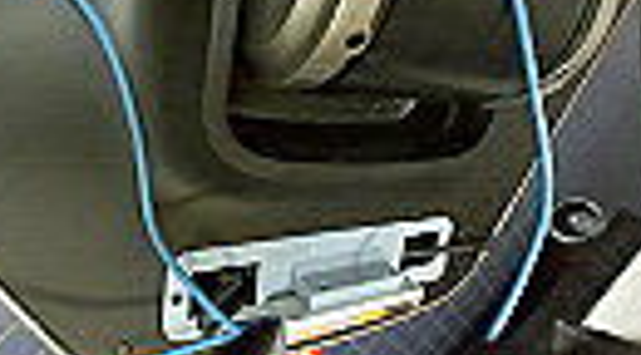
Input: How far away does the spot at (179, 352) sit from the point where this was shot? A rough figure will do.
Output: 22 cm.
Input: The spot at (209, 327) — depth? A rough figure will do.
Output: 24 cm.
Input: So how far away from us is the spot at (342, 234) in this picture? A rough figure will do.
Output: 29 cm.
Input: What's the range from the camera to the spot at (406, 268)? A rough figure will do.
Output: 33 cm.
